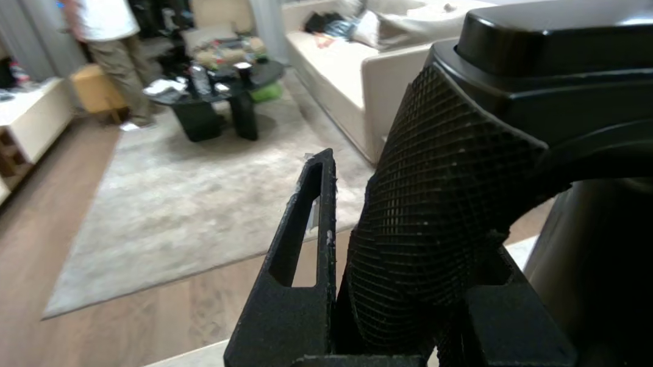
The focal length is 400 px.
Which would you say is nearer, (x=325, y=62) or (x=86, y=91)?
(x=325, y=62)

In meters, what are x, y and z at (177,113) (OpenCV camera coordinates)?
(-1.038, -0.490, 2.781)

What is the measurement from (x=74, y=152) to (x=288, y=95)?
1.811 m

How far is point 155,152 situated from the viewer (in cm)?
296.5

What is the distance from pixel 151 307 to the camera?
64.61 inches

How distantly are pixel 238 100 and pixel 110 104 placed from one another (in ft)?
4.219

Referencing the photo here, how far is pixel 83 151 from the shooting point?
3.178m

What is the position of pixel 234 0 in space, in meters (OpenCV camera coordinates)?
(-0.907, -1.808, 3.902)

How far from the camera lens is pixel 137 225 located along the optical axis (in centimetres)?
218.1

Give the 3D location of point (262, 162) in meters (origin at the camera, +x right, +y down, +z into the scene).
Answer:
(-0.420, -0.140, 2.615)

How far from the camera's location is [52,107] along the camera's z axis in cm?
327.0

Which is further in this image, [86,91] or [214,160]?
[86,91]

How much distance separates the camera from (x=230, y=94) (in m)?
2.509

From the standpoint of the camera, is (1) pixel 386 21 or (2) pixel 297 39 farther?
(2) pixel 297 39

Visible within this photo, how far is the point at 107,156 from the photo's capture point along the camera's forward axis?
3.021 meters

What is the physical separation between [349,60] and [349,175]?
88.8 cm

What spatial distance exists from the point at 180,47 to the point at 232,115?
1.957 metres

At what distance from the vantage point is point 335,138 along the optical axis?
108.73 inches

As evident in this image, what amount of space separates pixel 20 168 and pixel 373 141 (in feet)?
7.791

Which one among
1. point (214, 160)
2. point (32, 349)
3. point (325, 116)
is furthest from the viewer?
point (325, 116)

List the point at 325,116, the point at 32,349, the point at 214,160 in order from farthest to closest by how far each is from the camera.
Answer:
1. the point at 325,116
2. the point at 214,160
3. the point at 32,349

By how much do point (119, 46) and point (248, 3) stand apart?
1431 mm

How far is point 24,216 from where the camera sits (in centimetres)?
244.0
